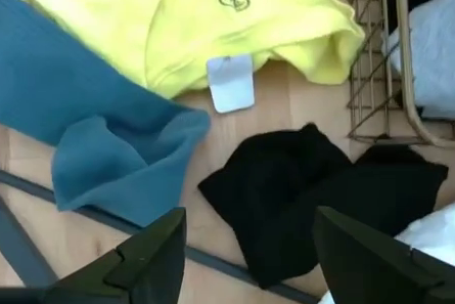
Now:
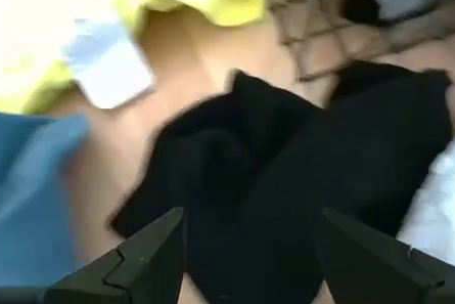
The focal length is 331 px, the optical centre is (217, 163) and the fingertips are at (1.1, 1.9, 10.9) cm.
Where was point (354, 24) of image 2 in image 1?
[401, 110]
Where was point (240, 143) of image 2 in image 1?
[298, 169]
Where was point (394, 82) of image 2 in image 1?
[407, 165]
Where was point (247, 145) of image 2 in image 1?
[302, 172]
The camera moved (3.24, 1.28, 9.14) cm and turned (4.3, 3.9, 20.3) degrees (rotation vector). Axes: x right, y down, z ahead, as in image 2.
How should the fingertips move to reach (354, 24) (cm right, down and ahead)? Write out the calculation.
In image 1: (401, 110)
Lens distortion: small
Without the rotation = (401, 110) rotated by (-4.3, -3.9, -20.3) degrees = (347, 82)
Parallax in y = 82 - 24 = 58 px
Pixels from centre = 82 - 163 = -81 px
Depth = (focal length * move down - pixels from centre * move ahead) / parallax = (331 * 1.28 - (-81) * 9.14) / 58 = (423.68 - (-740.34)) / 58 = 1164.02 / 58 = 20.1 cm
Right of the camera = (x - centre x) * depth / focal length = (354 - 217) * 20.1 / 331 = 8.3 cm
Down from the camera = (y - centre y) * depth / focal length = (24 - 163) * 20.1 / 331 = -8.4 cm
From the fingertips = (right, down, depth) - fingertips = (8.3, -8.4, 20.1) - (1.1, 1.9, 10.9) = (7.2, -10.3, 9.2) cm
Between the fingers? no
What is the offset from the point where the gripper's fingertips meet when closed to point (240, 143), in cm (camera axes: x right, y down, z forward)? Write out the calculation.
In image 1: (298, 169)
Lens distortion: small
Without the rotation = (298, 169) rotated by (-4.3, -3.9, -20.3) degrees = (276, 169)
Parallax in x = 276 - 240 = 36 px
Pixels from centre = 276 - 217 = 59 px
Depth = (focal length * move right - pixels from centre * move ahead) / parallax = (331 * 3.24 - 59 * 9.14) / 36 = (1072.44 - 539.26) / 36 = 533.18 / 36 = 14.8 cm
Right of the camera = (x - centre x) * depth / focal length = (240 - 217) * 14.8 / 331 = 1.0 cm
Down from the camera = (y - centre y) * depth / focal length = (143 - 163) * 14.8 / 331 = -0.9 cm
From the fingertips = (right, down, depth) - fingertips = (1.0, -0.9, 14.8) - (1.1, 1.9, 10.9) = (-0.1, -2.8, 3.9) cm
Between the fingers? no
